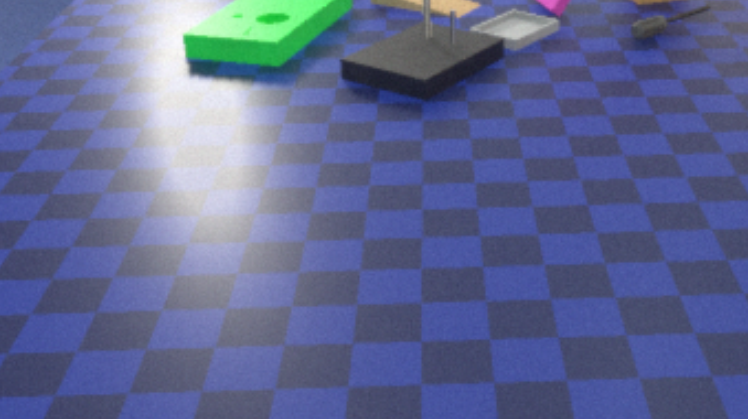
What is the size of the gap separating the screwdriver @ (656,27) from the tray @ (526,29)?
3.2 inches
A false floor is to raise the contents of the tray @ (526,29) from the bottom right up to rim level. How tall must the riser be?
0.3 inches
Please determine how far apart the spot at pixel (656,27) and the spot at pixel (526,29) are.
5.6 inches
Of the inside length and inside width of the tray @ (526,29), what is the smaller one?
2.2 inches
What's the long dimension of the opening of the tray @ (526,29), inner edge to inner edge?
3.0 inches
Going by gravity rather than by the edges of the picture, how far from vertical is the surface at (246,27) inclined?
90 degrees
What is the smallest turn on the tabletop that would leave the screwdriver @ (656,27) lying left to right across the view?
36 degrees
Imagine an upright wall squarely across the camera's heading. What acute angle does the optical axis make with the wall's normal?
29 degrees
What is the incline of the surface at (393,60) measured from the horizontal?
2 degrees
